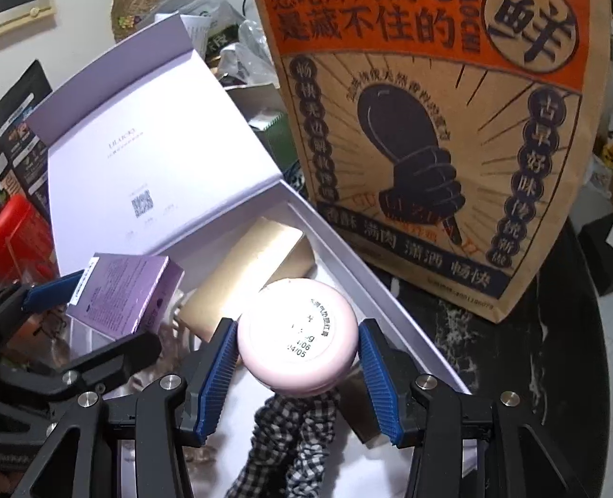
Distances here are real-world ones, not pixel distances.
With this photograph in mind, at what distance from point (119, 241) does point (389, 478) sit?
0.254m

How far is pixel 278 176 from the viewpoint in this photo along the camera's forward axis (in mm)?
221

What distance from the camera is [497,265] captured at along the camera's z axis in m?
0.132

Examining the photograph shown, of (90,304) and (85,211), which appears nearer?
(90,304)

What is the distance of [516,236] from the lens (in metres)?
0.112

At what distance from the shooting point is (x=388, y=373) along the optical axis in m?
0.082

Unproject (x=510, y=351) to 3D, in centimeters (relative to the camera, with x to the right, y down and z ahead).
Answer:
(13.2, 6.6, 14.8)

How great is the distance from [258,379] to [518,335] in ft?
0.547

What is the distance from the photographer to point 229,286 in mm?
189

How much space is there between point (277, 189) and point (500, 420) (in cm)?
20.3

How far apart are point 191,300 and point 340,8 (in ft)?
0.625

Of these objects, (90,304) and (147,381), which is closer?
(90,304)

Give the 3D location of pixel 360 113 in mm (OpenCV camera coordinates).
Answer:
(26, -65, 129)

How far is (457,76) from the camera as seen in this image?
0.084 meters

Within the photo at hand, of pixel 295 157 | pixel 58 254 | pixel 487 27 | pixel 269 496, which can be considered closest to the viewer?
pixel 487 27

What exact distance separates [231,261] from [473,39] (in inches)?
7.54

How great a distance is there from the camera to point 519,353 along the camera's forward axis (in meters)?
0.144

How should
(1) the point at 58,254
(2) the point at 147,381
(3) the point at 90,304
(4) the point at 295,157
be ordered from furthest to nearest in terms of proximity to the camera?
1. (4) the point at 295,157
2. (1) the point at 58,254
3. (2) the point at 147,381
4. (3) the point at 90,304

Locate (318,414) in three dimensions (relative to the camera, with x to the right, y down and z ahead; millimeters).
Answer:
(6, 76, 120)

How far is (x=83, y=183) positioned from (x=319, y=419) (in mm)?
284

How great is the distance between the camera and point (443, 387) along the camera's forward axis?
0.241ft

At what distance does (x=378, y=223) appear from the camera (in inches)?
6.94
